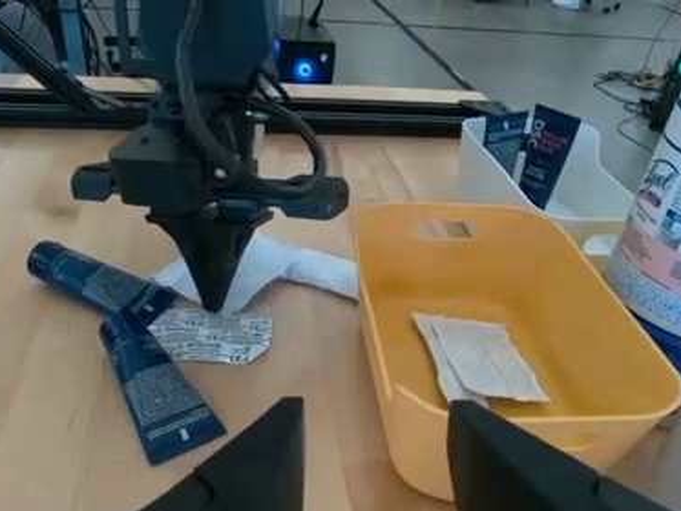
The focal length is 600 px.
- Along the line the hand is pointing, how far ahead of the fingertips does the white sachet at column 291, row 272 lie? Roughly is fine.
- approx. 14 inches
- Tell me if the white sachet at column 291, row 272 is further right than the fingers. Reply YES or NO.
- NO
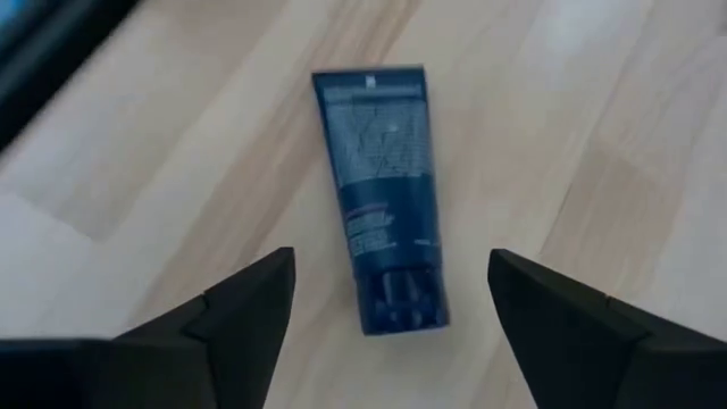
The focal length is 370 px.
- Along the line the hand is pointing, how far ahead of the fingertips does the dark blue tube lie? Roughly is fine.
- approx. 1 inch
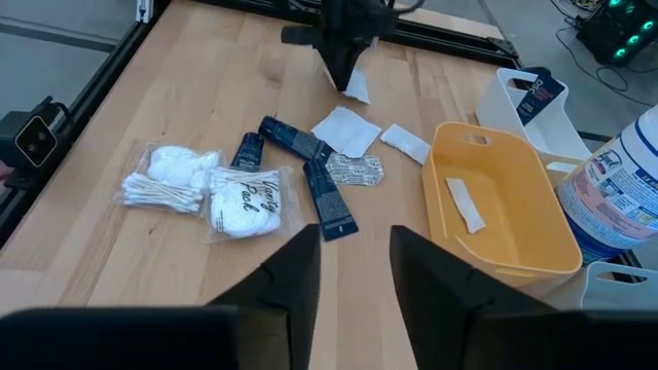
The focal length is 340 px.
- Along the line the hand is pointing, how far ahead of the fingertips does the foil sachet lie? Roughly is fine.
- approx. 13 inches
